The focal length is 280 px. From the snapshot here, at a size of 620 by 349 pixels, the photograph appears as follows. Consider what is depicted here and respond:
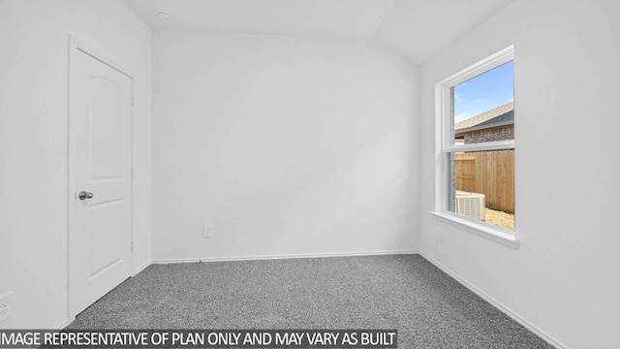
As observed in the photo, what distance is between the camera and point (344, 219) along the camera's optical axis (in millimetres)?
3332

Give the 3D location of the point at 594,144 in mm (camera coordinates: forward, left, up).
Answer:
(1480, -1490, 155)

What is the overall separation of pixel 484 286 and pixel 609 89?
1.56 meters

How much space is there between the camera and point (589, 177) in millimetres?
1506

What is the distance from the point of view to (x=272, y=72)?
3.20 metres

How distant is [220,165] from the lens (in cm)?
315

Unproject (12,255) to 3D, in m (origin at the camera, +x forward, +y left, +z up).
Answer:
(1.51, 1.60, -0.43)

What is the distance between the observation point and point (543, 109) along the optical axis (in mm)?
1768

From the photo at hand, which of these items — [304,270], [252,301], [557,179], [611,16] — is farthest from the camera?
[304,270]

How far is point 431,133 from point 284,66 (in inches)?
71.6

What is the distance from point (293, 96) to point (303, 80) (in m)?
0.22

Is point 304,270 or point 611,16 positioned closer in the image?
point 611,16

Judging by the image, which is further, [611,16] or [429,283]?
[429,283]

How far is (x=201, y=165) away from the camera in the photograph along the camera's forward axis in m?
3.12

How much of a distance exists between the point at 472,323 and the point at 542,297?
0.45m

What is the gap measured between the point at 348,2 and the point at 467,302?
2762mm

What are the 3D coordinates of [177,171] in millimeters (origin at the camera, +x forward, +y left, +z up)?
(3086, 1444, 37)

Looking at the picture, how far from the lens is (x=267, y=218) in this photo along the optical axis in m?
3.23

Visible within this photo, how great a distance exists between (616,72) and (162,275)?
3.54 meters

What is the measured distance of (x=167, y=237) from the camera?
310 centimetres

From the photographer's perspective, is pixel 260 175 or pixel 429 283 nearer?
pixel 429 283

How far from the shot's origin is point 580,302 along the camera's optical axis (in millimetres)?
1532

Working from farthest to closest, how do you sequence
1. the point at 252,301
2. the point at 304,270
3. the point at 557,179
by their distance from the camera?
the point at 304,270 > the point at 252,301 > the point at 557,179
